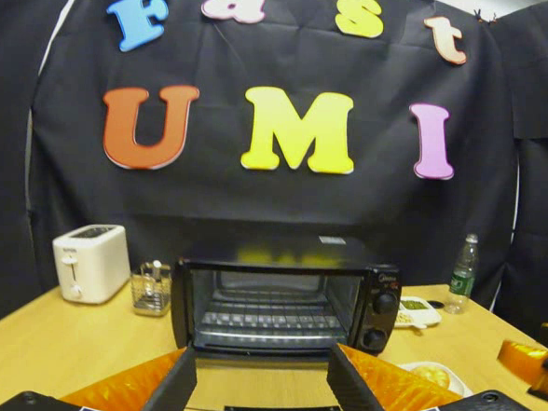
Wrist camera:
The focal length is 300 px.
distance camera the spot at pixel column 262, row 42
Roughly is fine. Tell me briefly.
Depth: 814 millimeters.

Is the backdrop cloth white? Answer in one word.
No

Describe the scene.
A black toaster oven sits on a light wooden table, with a white toaster and a metal wire holder to its left. A bottle and some food containers are on the right. Behind them hangs a black cloth with colorful letters, and gripper fingers with orange pads show at the bottom.

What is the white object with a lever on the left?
It is a toaster.

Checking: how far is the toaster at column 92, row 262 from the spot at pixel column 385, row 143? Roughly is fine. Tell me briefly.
Looks like 854 millimeters.

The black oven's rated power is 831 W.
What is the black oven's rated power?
831 W

